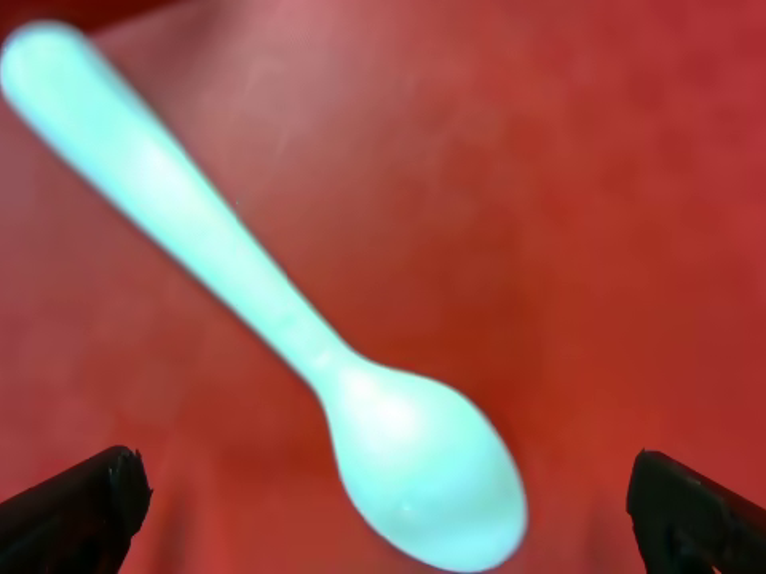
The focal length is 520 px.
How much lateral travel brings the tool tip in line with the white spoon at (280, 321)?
2.4 cm to the left
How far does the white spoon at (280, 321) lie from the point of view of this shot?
11.9 cm
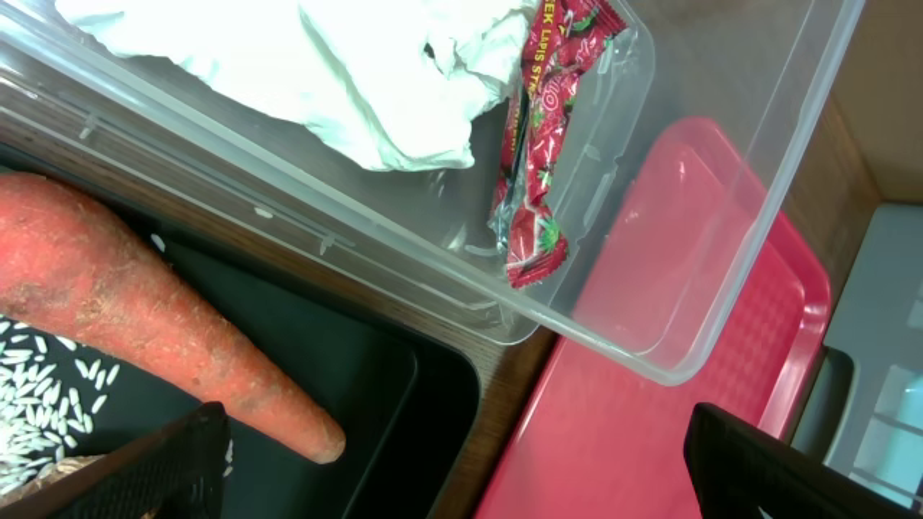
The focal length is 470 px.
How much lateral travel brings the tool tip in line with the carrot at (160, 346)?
9.0 cm to the left
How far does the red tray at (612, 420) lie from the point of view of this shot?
30.3 cm
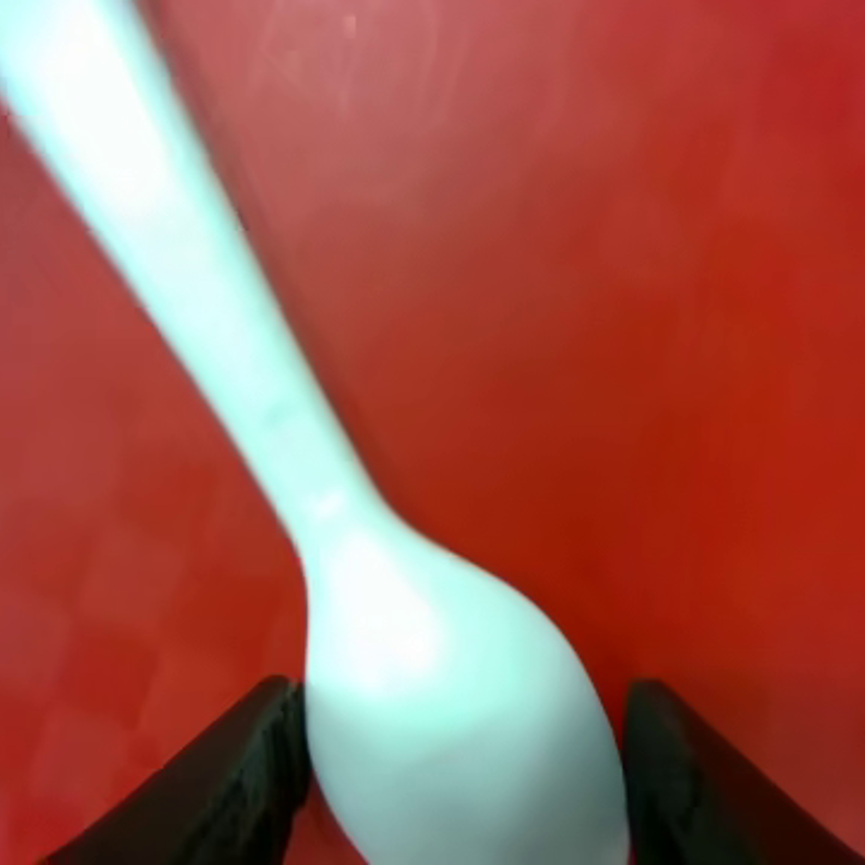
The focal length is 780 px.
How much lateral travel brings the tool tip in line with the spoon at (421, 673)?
0.4 cm to the left
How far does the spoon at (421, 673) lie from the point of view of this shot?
9.3 cm
